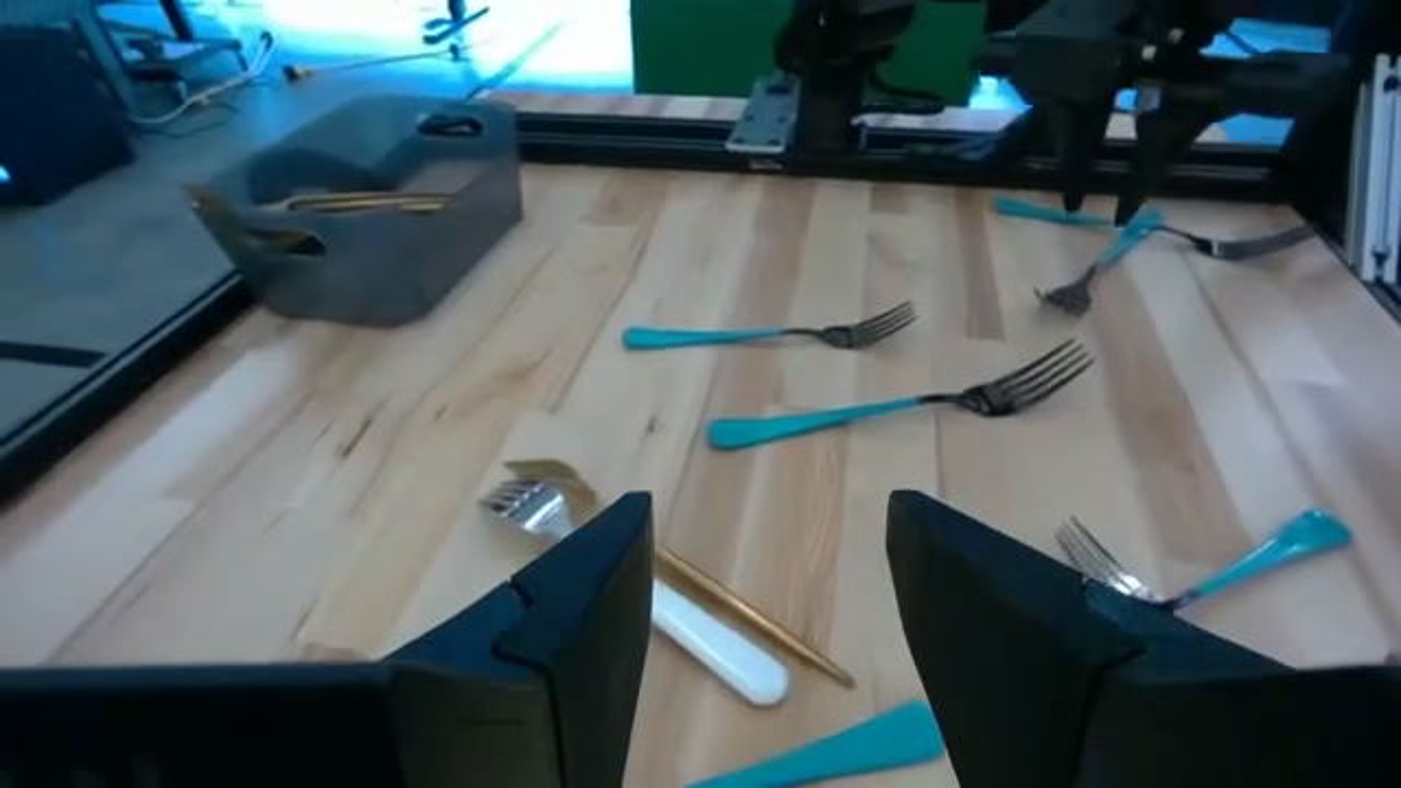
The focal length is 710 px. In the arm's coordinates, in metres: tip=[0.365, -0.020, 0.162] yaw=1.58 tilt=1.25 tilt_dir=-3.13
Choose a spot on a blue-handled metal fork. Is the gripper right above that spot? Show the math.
Blue-handled metal fork: at (1316, 532)
Going straight down, the gripper lands: below the image
Gap right in the image: about 0.250 m
Gap up in the image: about 0.128 m
Image right, in the arm's axes = (cos(yaw), sin(yaw)) = (cos(1.58), sin(1.58)) = (-0.009, 1.000)
Image up, in the arm's axes = (-sin(yaw), cos(yaw)) = (-1.000, -0.009)
Move = gap right * image right + gap up * image up = 0.250 * (-0.009, 1.000) + 0.128 * (-1.000, -0.009) = (-0.130, 0.249) m
New position = tip + move = (0.365, -0.020) + (-0.130, 0.249) = (0.235, 0.229) m
Distance to move = sqrt((-0.130)^2 + 0.249^2) = 0.281 m
Lined up (within 0.02 m)? 0.281 >= 0.02, so no
